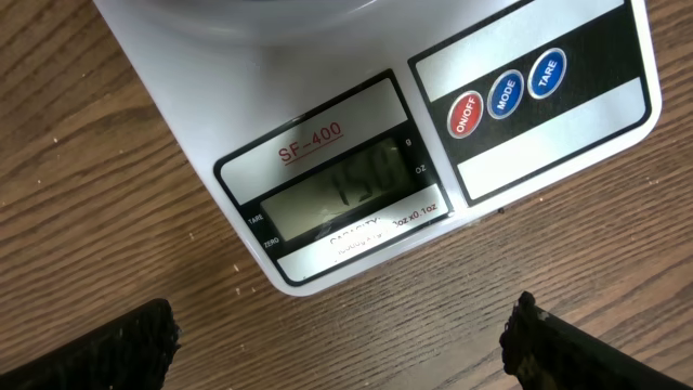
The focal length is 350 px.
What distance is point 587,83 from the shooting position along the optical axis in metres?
0.114

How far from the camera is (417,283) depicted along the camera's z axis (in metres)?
0.150

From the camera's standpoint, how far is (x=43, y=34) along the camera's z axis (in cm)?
13.1

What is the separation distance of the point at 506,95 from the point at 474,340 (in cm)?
10.6

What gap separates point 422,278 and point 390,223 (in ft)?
0.121

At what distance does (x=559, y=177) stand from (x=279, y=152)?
0.099 m

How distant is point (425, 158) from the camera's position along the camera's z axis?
12.1 centimetres

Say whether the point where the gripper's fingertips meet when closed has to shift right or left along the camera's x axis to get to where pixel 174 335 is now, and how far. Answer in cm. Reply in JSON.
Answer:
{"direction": "left", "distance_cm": 4.7}

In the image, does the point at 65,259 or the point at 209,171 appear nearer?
the point at 209,171

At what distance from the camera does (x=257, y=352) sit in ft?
0.522

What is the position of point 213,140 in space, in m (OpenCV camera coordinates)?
(-0.045, -0.019, 0.116)

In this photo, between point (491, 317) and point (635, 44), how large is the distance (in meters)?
0.114

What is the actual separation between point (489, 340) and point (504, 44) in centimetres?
12.2

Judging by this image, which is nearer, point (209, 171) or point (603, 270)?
point (209, 171)

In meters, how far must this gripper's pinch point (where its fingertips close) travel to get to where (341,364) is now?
0.077

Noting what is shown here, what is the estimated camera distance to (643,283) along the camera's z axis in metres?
0.148

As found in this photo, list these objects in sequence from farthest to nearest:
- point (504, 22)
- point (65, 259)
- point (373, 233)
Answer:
point (65, 259) > point (373, 233) > point (504, 22)

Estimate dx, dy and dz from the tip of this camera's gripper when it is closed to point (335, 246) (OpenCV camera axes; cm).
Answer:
(-0.4, -1.5, 3.5)

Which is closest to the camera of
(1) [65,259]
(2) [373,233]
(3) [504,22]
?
(3) [504,22]

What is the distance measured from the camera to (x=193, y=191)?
5.63 inches

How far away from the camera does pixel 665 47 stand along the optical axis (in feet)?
0.419

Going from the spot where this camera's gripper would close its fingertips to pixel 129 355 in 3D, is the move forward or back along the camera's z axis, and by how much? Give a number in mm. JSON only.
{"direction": "back", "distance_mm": 18}

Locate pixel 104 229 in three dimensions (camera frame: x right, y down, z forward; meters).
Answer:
(-0.103, 0.014, 0.147)

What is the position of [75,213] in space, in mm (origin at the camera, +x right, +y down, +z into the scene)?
(-115, 7, 146)

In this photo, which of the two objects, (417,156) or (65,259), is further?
(65,259)

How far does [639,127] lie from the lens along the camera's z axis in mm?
119

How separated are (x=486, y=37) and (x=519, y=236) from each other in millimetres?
80
